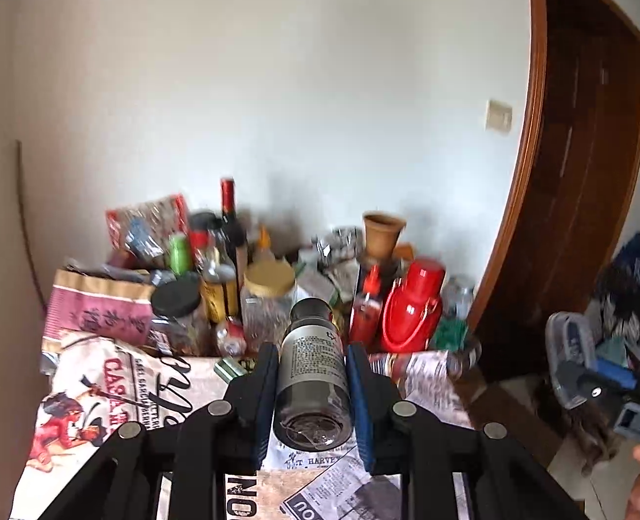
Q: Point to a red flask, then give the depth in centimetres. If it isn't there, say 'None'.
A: [411, 312], 49.5 cm
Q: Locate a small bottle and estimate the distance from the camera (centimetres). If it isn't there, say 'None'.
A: [313, 377], 9.8 cm
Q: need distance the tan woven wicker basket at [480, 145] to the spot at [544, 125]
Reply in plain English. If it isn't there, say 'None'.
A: None
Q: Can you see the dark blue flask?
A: Nope.
